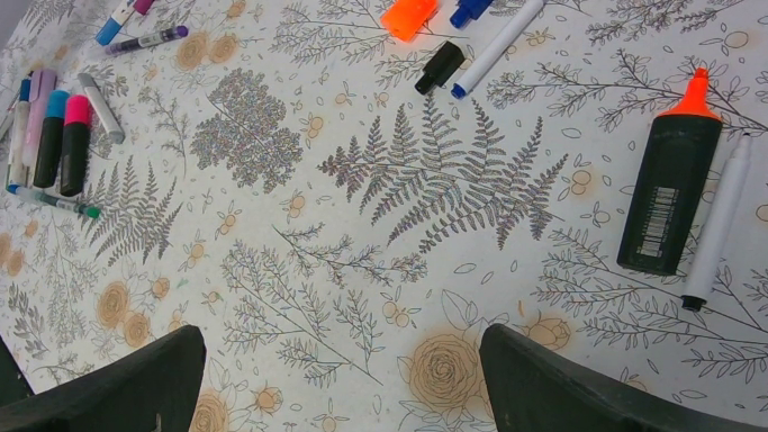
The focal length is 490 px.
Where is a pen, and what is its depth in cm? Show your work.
Pixel: (731, 182)
Endpoints: (691, 309), (746, 133)
Apparent size = sqrt((746 - 691)**2 + (309 - 133)**2) = 184 px
Real size ~ 8.6 cm
Depth = focal length * real size / apparent size = 490 * 8.6 / 184 = 22.9 cm
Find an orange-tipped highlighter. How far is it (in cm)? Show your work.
Pixel: (685, 128)
Endpoints: (643, 271), (704, 69)
Apparent size = sqrt((704 - 643)**2 + (271 - 69)**2) = 211 px
Real size ~ 10.2 cm
Depth = focal length * real size / apparent size = 490 * 10.2 / 211 = 23.7 cm
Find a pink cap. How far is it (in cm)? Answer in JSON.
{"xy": [79, 106], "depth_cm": 48.9}
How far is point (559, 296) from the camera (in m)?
0.244
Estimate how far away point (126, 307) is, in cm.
39.9
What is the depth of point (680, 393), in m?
0.211
